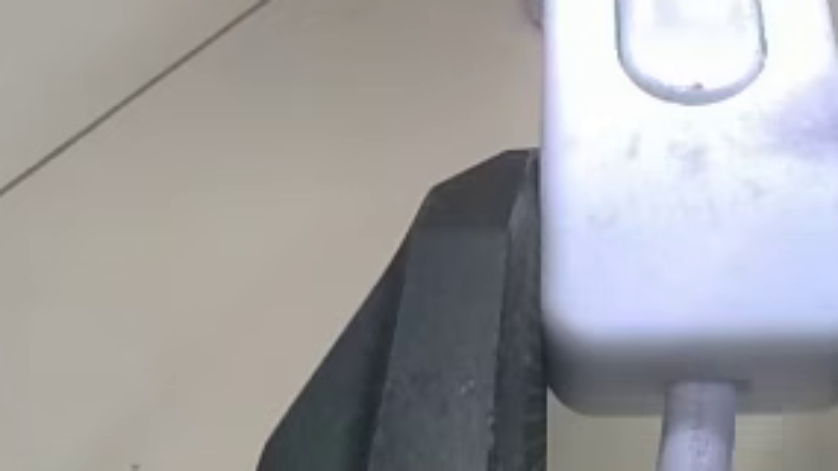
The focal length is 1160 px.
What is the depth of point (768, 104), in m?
0.089
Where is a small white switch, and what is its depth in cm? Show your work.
Location: (689, 13)
Opposite edges: (617, 34), (761, 26)
Span in pixels = √((761 − 617)² + (34 − 26)²) = 144 px
Physical span ≈ 1.1 cm
Depth = focal length × physical span ÷ span in pixels = 1160 × 1.1 ÷ 144 = 8.9 cm
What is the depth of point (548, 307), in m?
0.081
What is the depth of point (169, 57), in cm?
27.4
